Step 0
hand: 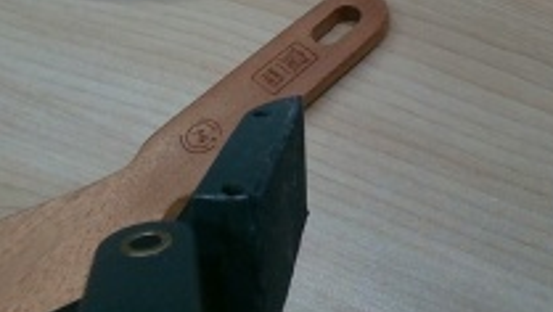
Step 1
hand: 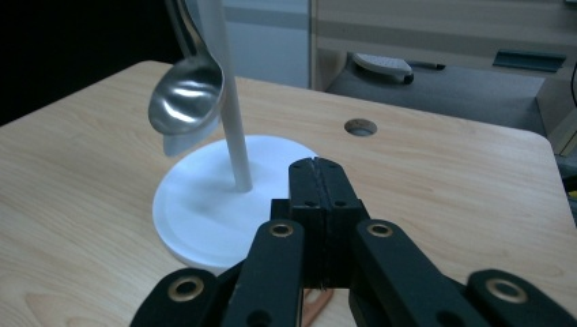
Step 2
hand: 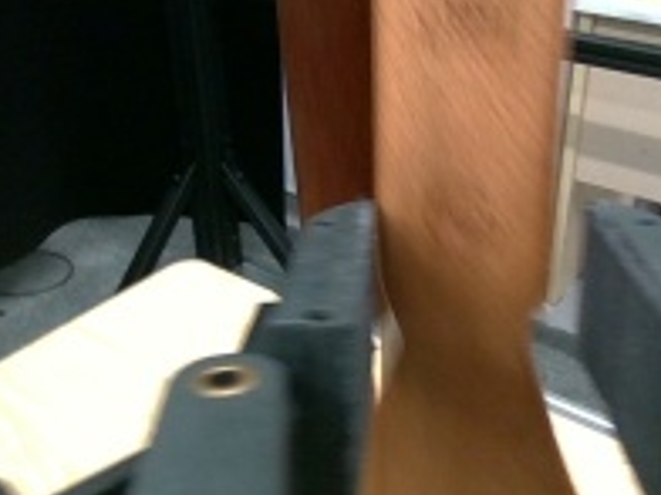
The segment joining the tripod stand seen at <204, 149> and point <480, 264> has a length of 62.7 inches.
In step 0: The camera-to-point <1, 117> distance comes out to 7.8 inches.
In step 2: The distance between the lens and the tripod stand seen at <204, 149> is 65.0 inches.
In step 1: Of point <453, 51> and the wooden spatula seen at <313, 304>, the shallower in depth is the wooden spatula seen at <313, 304>.
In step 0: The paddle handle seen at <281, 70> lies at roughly 7.1 inches from the camera.
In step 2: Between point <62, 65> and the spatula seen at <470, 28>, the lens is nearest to the spatula seen at <470, 28>.
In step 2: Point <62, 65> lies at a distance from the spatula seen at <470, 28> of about 63.5 inches.
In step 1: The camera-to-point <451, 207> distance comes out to 12.7 inches.
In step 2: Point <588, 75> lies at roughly 54.3 inches from the camera.
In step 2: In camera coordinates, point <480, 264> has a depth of 4.0 inches.
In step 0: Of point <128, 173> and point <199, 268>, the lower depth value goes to point <199, 268>.
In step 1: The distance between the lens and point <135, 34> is 61.2 inches.
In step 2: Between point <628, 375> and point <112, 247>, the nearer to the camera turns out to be point <628, 375>.
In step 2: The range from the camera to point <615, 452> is 19.9 inches.
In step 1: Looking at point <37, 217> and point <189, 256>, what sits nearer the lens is point <189, 256>.
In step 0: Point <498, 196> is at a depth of 6.3 inches.
